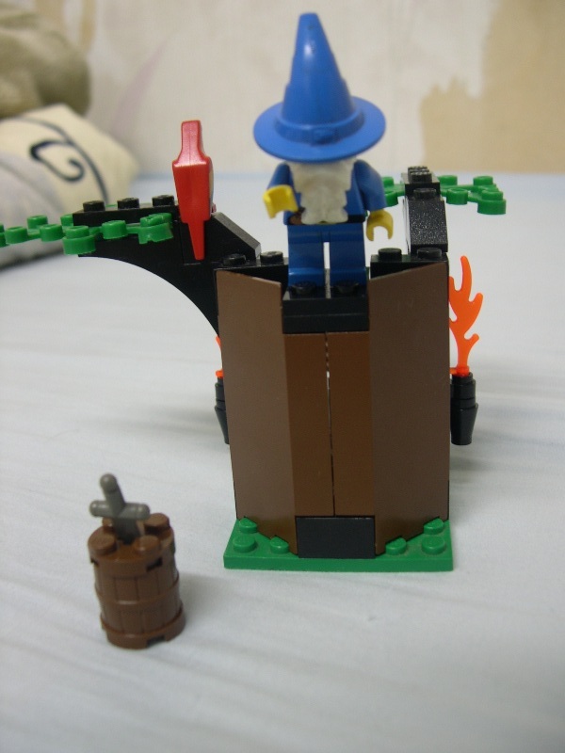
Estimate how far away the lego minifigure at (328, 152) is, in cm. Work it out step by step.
Endpoints: (304, 13), (341, 289)
Actual size ≈ 5.1 cm
Size in the image = sqrt((341 - 304)^2 + (289 - 13)^2) = 278 px
Focal length ≈ 830 px
Distance = focal length * actual size / size in the image = 830 * 5.1 / 278 = 15.2 cm
